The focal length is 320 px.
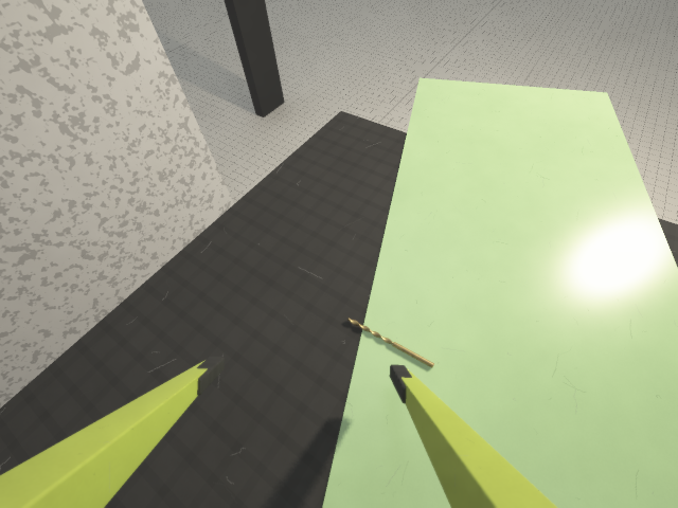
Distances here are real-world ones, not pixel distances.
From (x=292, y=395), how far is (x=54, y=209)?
1.619 ft

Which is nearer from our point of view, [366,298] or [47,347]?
[366,298]

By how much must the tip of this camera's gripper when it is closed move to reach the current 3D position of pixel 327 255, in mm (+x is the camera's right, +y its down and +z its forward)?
(8, -58, 77)

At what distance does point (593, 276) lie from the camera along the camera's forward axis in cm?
22.1

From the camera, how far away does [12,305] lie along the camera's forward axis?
1.532 feet

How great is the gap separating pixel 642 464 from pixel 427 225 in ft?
0.589

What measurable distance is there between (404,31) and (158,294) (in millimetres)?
2648

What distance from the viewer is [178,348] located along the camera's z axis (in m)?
0.206

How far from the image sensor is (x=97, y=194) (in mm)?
497

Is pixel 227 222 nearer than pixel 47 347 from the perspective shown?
Yes

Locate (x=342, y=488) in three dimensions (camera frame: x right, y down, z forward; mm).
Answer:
(2, 119, 160)

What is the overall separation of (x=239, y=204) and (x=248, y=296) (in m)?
0.094

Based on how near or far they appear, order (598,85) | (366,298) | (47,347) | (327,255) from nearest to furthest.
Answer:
(366,298) < (327,255) < (47,347) < (598,85)

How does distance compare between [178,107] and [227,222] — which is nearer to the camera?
[227,222]

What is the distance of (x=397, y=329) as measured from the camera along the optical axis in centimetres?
20.6

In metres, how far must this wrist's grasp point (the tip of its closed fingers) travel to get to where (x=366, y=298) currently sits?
0.070

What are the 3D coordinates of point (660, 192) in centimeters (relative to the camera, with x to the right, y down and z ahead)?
(129.0, -24.9, 126.8)

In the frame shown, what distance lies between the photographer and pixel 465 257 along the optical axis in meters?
0.235

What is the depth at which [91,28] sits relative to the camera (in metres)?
0.403

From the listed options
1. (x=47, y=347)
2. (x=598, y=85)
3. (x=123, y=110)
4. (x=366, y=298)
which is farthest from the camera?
(x=598, y=85)

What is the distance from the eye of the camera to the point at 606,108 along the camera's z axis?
0.333 meters

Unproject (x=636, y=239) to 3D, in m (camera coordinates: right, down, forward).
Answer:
(0.223, -0.011, 0.237)

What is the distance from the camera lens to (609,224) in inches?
9.69

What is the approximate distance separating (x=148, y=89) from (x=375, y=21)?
2.454m

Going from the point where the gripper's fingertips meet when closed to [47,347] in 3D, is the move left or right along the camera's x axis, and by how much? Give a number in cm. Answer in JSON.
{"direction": "left", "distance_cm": 48.1}

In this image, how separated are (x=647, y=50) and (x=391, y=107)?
167.9 cm
